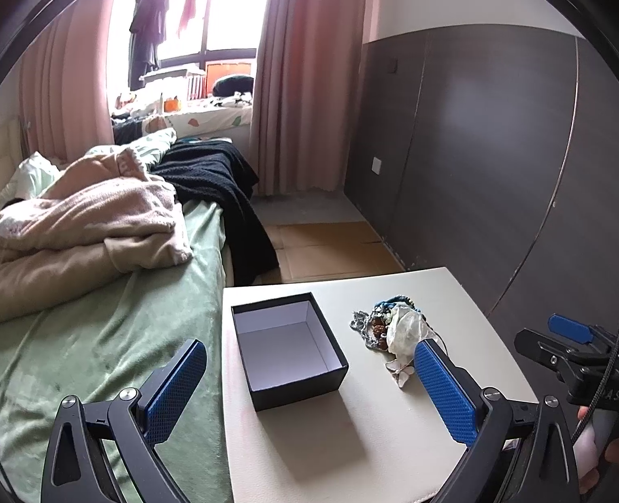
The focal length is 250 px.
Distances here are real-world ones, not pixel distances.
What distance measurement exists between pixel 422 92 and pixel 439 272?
2.911ft

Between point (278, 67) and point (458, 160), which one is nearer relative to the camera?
point (458, 160)

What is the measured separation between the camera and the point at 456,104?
70.3 centimetres

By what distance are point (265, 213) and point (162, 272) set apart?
1160 mm

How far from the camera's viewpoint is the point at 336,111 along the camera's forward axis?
1395 mm

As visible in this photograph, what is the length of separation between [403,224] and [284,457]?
1.139 m

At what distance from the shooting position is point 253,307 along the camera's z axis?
0.290 meters

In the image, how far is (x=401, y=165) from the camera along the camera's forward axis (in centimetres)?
111.7

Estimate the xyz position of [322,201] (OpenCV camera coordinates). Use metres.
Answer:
(0.090, -0.352, 1.714)

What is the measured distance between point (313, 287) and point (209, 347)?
189 millimetres

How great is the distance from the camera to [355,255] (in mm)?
1233

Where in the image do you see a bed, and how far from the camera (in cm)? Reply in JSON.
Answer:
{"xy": [105, 330], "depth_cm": 26.5}

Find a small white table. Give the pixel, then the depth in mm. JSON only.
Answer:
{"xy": [388, 424], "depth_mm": 222}

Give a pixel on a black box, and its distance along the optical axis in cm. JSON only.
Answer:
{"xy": [288, 348], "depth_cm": 30.2}

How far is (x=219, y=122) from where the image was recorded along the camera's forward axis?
1.395 metres

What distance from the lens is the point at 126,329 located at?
0.934 feet

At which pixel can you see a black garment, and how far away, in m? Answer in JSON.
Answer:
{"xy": [226, 189], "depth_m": 0.688}

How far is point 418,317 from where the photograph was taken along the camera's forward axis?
0.289m

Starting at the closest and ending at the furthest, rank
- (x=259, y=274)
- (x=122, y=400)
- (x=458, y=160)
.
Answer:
1. (x=122, y=400)
2. (x=458, y=160)
3. (x=259, y=274)

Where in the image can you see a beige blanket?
(84, 225)

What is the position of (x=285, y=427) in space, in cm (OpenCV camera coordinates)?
(-2.6, 18.7, 21.6)

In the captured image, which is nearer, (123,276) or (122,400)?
(122,400)

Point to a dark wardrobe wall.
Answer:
(510, 149)
